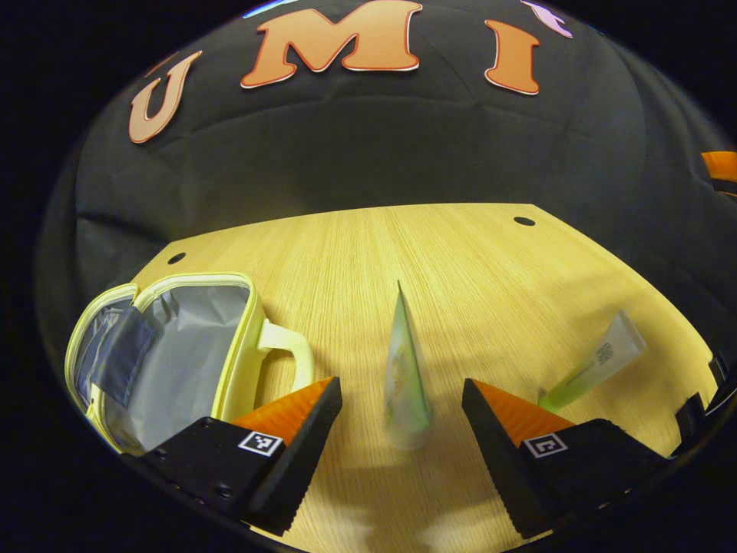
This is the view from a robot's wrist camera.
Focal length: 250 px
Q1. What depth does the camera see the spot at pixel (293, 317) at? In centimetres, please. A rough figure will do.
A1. Approximately 31 cm.

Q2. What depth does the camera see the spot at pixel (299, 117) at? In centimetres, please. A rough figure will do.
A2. Approximately 44 cm.

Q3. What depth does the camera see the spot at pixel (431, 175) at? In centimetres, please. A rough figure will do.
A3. Approximately 54 cm.

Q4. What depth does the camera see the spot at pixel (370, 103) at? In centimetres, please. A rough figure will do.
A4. Approximately 41 cm.

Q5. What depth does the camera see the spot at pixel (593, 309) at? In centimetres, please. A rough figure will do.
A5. Approximately 24 cm.

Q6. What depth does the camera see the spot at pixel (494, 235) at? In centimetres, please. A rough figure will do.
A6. Approximately 45 cm.

